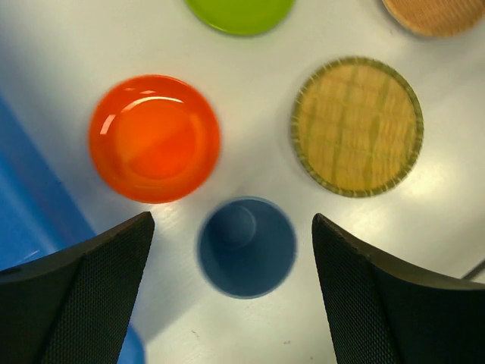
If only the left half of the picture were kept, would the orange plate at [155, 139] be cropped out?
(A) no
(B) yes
(A) no
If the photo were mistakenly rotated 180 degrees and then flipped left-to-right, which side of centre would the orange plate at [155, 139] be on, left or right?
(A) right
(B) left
(B) left
